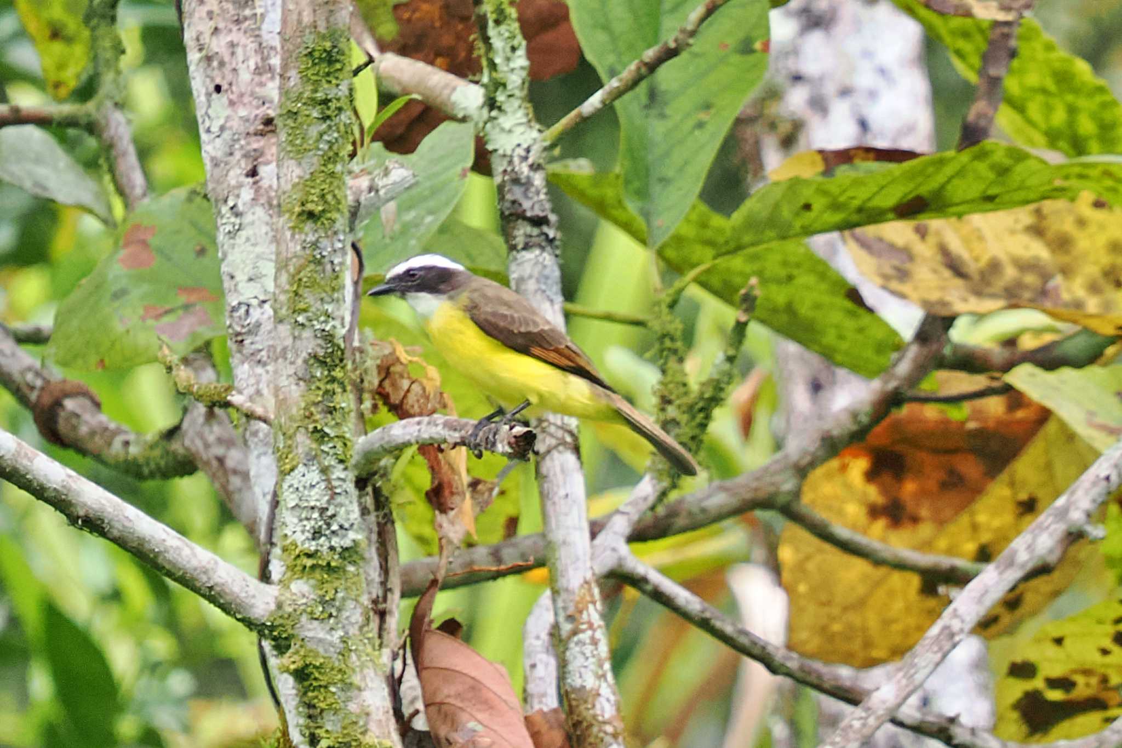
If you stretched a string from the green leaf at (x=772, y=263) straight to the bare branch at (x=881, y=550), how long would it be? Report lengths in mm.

~139 millimetres

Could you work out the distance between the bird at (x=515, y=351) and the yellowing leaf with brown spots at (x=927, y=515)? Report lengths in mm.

Close to 212 millimetres.

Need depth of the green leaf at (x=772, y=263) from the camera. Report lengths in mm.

780 millimetres, roughly.

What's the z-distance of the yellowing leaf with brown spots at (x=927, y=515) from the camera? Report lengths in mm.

856 millimetres or so.

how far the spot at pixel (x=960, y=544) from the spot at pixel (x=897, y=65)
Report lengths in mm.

The distance is about 305 millimetres.

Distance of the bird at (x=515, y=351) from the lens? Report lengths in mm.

817 millimetres, roughly.

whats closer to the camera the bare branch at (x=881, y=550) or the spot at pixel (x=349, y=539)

That would be the spot at pixel (x=349, y=539).

